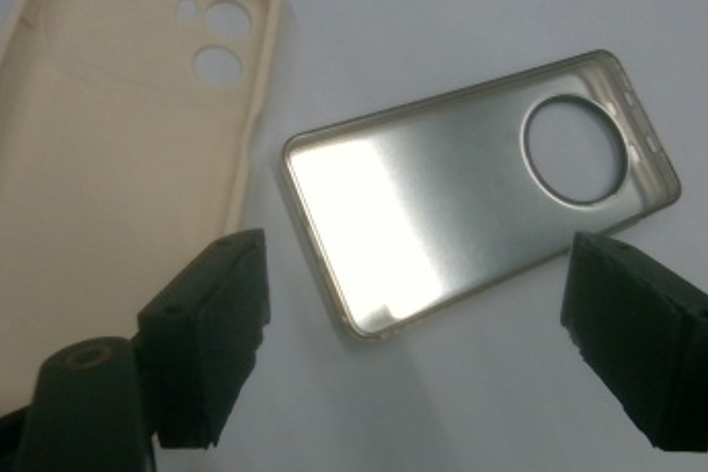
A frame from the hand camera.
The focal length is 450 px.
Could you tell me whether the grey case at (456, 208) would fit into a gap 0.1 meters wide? yes
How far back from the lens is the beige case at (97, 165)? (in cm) 15 centimeters
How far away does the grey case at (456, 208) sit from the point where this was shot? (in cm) 18 centimeters
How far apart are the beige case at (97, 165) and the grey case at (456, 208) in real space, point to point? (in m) 0.13 meters
